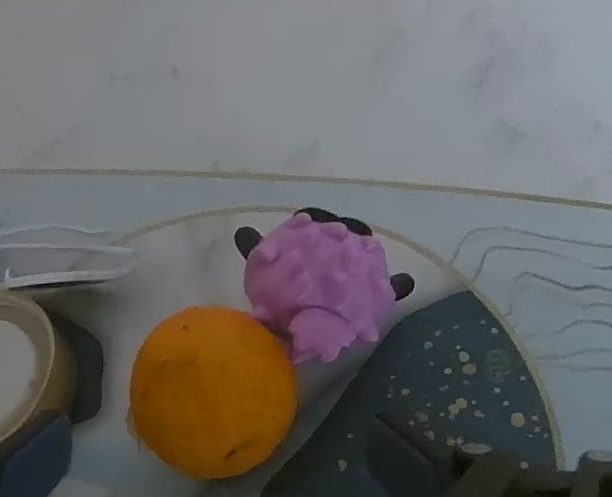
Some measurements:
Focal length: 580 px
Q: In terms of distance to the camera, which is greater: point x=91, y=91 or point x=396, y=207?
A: point x=91, y=91
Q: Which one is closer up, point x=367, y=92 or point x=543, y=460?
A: point x=543, y=460
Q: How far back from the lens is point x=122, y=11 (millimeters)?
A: 415mm
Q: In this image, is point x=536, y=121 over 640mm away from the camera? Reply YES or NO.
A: NO
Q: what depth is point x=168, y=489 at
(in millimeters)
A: 186mm
